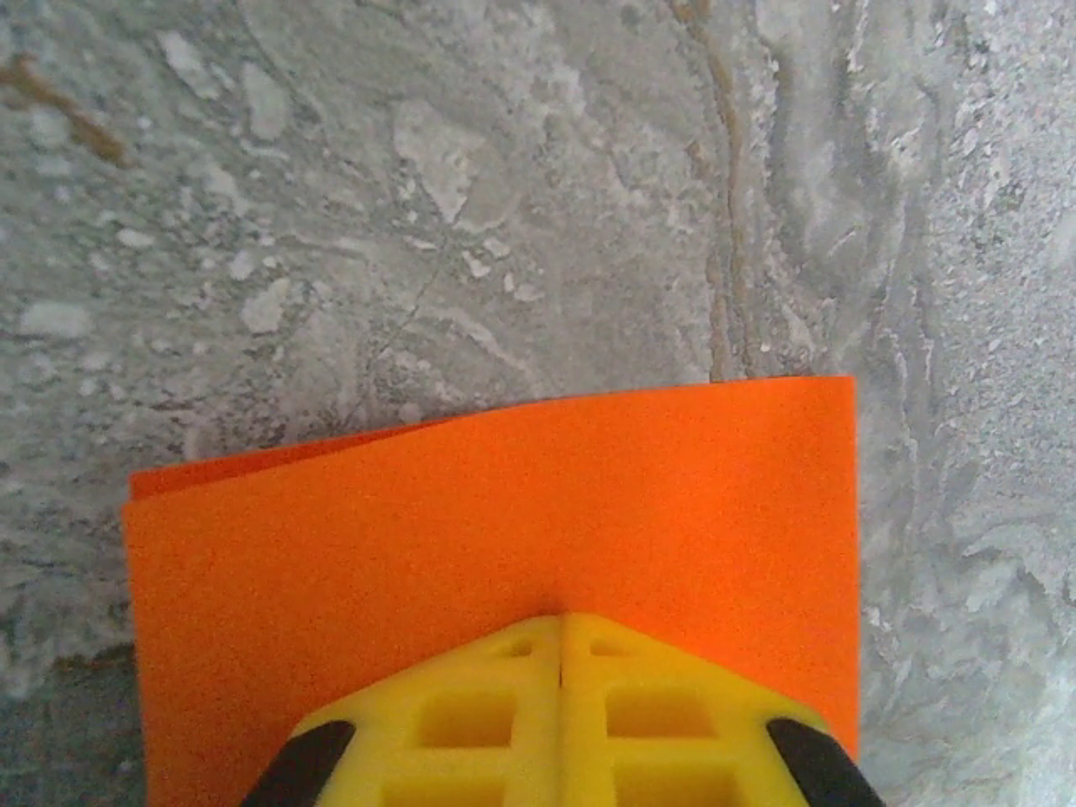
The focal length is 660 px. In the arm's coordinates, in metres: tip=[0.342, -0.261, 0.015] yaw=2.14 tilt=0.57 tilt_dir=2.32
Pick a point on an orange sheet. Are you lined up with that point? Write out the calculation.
Orange sheet: pixel (505, 506)
Spot straight below the gripper: (552, 648)
Gap right in the image ≈ -0.007 m
Gap up in the image ≈ 0.027 m
Image right, in the arm's axes = (cos(yaw), sin(yaw)) = (cos(2.14), sin(2.14)) = (-0.539, 0.842)
Image up, in the arm's axes = (-sin(yaw), cos(yaw)) = (-0.842, -0.539)
Move = gap right × image right + gap up × image up = -0.007 × (-0.539, 0.842) + 0.027 × (-0.842, -0.539) = (-0.019, -0.020) m
Goal = tip + move = (0.342, -0.261) + (-0.019, -0.020) = (0.323, -0.281) m
Length of the move = √((-0.019)² + (-0.020)²) = 0.028 m
Lined up (within 0.02 m)? 0.028 ≥ 0.02, so no
